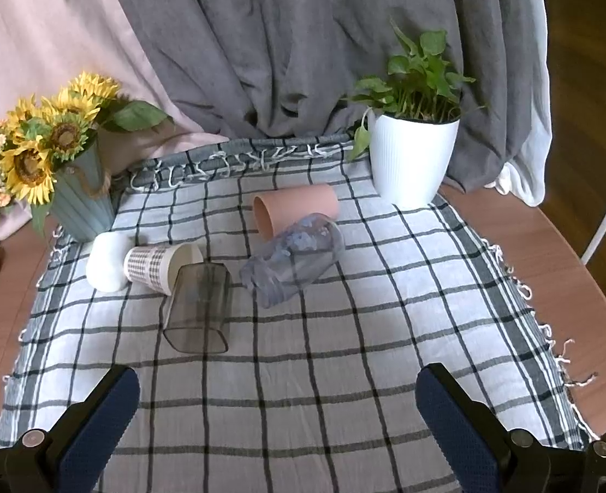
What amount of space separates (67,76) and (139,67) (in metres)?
0.136

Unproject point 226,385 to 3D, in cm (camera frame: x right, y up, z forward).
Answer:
(-7.8, -14.3, 32.1)

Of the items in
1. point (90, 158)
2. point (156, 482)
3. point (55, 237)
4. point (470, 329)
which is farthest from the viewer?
point (55, 237)

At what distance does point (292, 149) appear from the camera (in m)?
0.609

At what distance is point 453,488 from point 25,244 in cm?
81.6

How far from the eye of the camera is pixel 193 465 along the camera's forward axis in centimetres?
25.7

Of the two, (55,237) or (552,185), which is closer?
(552,185)

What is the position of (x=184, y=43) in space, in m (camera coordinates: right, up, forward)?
(-0.176, 0.320, 0.434)

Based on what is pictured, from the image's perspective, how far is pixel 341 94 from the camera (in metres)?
0.543

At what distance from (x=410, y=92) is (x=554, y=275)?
34.2 cm

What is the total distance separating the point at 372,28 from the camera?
469 mm

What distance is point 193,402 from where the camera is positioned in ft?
1.006

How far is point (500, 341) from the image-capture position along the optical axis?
0.334 m

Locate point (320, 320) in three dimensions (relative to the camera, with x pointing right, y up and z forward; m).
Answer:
(0.020, -0.083, 0.376)

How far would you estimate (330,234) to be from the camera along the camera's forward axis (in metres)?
0.392

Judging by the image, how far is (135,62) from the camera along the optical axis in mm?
489

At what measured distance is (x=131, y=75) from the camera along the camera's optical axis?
1.550ft

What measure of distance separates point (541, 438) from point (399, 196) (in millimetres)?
393

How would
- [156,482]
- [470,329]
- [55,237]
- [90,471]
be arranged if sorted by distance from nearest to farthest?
[90,471] < [156,482] < [470,329] < [55,237]

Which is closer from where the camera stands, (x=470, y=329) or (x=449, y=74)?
(x=470, y=329)

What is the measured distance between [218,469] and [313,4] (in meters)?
0.582

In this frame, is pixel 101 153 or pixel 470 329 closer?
pixel 470 329

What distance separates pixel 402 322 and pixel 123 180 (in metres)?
0.554
